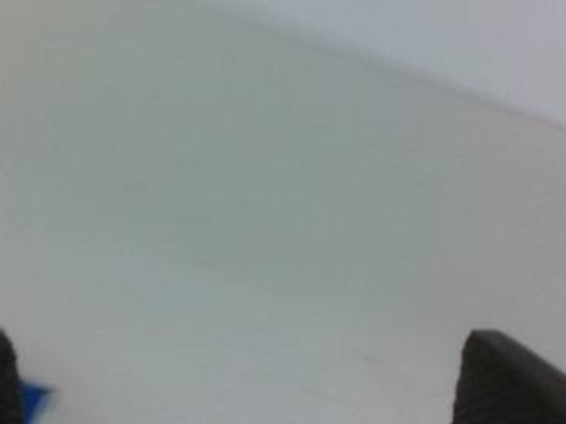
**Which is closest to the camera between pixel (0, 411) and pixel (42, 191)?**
Pixel (0, 411).

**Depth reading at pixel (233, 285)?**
0.434 m.

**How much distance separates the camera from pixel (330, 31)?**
0.541 m.

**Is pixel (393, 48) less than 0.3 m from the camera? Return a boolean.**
False

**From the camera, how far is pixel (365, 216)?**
0.479 m.

